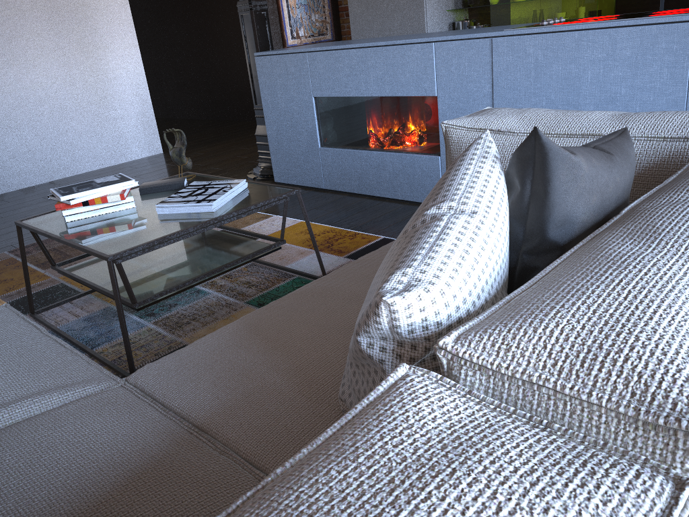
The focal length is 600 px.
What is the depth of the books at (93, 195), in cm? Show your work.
Endpoints: (49, 199), (138, 184)
Actual span ~ 33.6 cm
Span in pixels = sqrt((138 - 49)**2 + (199 - 184)**2) = 90 px
Depth = focal length * actual span / span in pixels = 600 * 33.6 / 90 = 224.0 cm
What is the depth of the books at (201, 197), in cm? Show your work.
Endpoints: (156, 209), (247, 182)
Actual span ~ 34.9 cm
Span in pixels = sqrt((247 - 156)**2 + (209 - 182)**2) = 95 px
Depth = focal length * actual span / span in pixels = 600 * 34.9 / 95 = 220.4 cm
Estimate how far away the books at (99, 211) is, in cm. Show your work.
Endpoints: (65, 219), (134, 204)
Actual span ~ 26.9 cm
Span in pixels = sqrt((134 - 65)**2 + (219 - 204)**2) = 71 px
Depth = focal length * actual span / span in pixels = 600 * 26.9 / 71 = 227.3 cm
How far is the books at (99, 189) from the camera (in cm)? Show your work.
Endpoints: (54, 197), (134, 179)
Actual span ~ 30.4 cm
Span in pixels = sqrt((134 - 54)**2 + (197 - 179)**2) = 82 px
Depth = focal length * actual span / span in pixels = 600 * 30.4 / 82 = 222.4 cm
